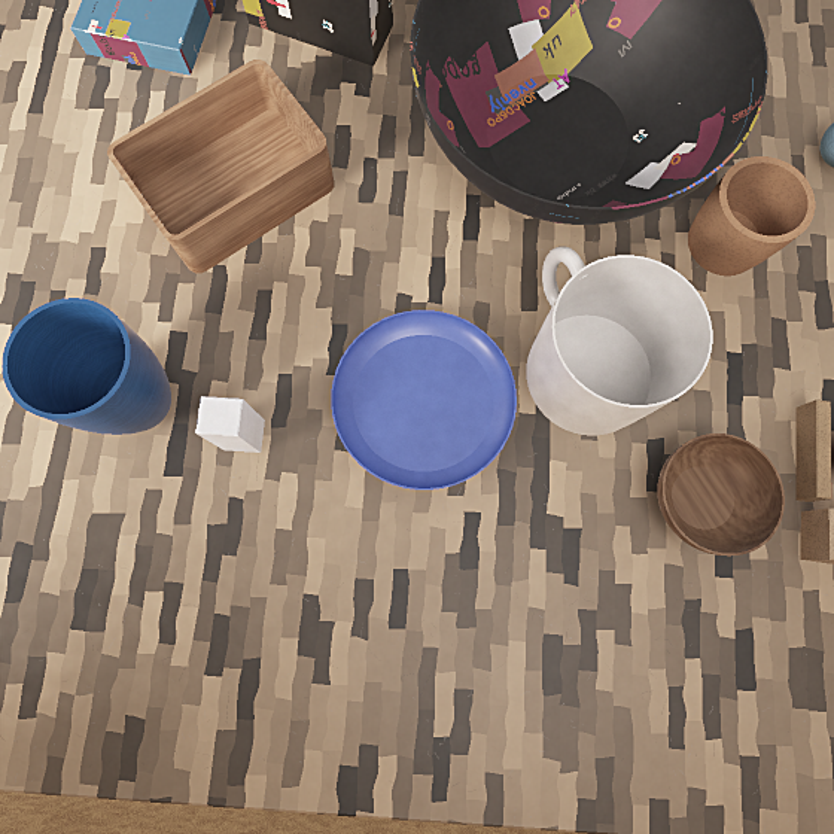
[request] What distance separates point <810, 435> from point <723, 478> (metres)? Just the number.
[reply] 0.066
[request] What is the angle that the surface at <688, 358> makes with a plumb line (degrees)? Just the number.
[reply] 0
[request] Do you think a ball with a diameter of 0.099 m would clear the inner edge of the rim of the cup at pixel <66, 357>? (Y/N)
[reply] N.
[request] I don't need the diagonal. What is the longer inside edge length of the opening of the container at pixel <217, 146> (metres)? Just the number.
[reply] 0.126
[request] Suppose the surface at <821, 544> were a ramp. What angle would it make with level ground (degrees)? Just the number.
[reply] 90
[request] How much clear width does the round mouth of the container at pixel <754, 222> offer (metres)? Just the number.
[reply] 0.056
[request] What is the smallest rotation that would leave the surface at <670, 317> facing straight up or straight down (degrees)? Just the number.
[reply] 89
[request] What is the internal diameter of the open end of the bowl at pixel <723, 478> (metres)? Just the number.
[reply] 0.078
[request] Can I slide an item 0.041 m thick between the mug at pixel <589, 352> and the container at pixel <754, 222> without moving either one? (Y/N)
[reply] Y.
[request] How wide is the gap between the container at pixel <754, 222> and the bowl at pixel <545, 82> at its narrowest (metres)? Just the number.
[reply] 0.012
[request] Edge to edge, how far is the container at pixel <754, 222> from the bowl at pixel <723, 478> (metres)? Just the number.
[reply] 0.130
